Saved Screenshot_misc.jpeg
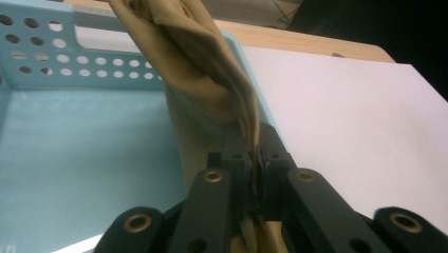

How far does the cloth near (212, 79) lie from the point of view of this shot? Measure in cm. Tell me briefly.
Looks like 10.9 cm.
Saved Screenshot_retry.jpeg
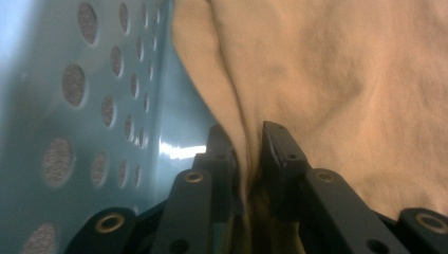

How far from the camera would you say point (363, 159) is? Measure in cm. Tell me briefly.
Close to 9.4 cm.
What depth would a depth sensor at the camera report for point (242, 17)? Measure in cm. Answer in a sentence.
Point (242, 17) sits about 10.1 cm away.
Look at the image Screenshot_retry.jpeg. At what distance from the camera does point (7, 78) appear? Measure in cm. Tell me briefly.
3.2 cm or so.
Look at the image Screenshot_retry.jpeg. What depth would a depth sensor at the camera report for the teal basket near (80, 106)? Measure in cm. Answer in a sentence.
It's about 4.9 cm away.
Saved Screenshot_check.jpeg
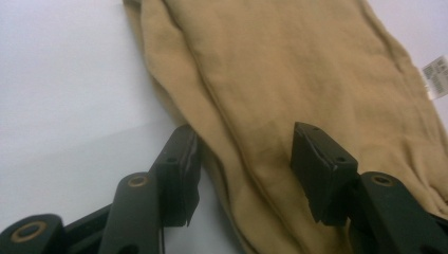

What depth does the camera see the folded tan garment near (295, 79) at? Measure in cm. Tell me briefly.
10.9 cm or so.
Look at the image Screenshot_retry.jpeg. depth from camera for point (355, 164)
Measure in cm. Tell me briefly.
Depth: 9.3 cm.
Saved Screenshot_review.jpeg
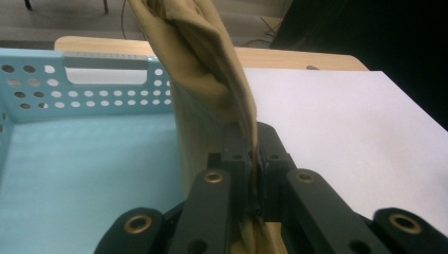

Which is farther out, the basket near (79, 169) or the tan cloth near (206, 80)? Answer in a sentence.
The basket is further.
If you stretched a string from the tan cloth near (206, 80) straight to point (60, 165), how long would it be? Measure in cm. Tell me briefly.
Estimated: 21.3 cm.
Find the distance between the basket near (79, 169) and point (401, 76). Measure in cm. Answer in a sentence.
My estimate is 125.2 cm.
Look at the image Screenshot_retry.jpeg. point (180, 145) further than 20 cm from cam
No
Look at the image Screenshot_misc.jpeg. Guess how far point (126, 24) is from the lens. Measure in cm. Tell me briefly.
About 9.8 cm from the camera.
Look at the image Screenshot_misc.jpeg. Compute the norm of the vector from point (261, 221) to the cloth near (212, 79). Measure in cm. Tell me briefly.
Estimated: 6.6 cm.
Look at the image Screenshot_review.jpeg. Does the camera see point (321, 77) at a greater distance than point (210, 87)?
Yes
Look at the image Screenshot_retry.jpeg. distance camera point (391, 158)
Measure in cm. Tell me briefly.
Depth: 9.5 cm.
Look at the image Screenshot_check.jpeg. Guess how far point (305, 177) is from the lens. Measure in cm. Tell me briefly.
Estimated at 8.2 cm.
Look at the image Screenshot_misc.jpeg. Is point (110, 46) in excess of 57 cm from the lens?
No
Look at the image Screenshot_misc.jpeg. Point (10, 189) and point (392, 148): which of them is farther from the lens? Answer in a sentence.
Point (392, 148) is the farther one.
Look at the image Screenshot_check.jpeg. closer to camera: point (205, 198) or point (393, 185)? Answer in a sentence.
The nearer one is point (393, 185).
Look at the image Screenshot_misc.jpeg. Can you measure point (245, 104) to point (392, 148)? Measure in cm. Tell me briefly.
About 38.9 cm, straight-line.
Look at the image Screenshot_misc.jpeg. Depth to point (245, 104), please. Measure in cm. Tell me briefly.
About 9.6 cm from the camera.
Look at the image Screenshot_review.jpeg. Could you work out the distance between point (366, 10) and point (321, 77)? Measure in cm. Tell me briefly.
Roughly 97.8 cm in a straight line.
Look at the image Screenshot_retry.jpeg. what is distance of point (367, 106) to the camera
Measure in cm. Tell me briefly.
Somewhere near 9.6 cm.
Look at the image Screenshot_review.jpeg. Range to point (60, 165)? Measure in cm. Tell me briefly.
23.3 cm, roughly.
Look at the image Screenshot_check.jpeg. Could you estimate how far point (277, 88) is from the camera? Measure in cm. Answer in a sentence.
The depth is 10.2 cm.
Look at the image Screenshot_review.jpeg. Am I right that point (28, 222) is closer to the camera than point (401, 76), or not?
Yes
